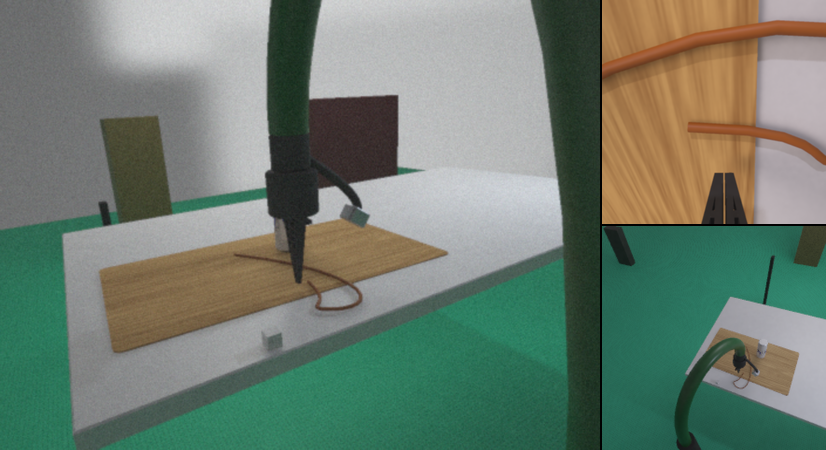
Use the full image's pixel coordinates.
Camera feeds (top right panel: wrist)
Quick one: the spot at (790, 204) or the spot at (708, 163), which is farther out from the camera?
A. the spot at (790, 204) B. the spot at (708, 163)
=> A. the spot at (790, 204)
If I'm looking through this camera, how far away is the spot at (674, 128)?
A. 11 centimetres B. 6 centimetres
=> A. 11 centimetres
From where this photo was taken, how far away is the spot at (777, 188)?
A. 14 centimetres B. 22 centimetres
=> A. 14 centimetres
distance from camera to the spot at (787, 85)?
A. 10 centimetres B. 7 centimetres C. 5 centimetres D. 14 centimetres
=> A. 10 centimetres
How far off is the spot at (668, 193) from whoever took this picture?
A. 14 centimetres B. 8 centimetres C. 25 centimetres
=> A. 14 centimetres
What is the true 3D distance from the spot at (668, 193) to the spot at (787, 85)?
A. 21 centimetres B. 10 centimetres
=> B. 10 centimetres
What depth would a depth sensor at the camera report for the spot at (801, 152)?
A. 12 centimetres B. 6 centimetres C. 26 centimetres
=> A. 12 centimetres
